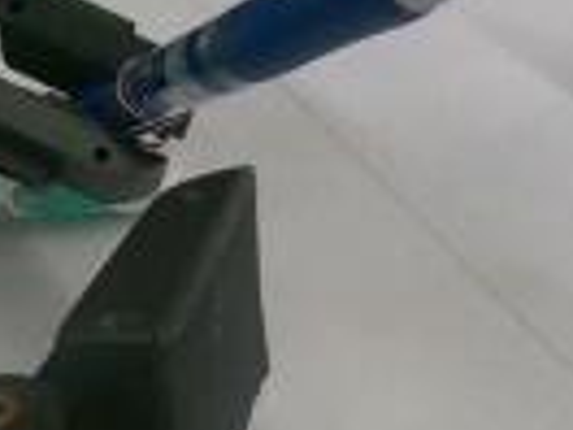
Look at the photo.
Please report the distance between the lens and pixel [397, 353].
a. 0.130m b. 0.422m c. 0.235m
c.

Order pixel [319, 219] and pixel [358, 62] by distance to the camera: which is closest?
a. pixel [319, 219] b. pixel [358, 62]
a.

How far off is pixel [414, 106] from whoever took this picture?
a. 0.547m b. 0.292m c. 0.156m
b.

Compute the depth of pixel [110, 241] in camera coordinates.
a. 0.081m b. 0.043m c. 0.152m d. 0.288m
d.

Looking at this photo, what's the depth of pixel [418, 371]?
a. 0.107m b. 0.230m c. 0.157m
b.

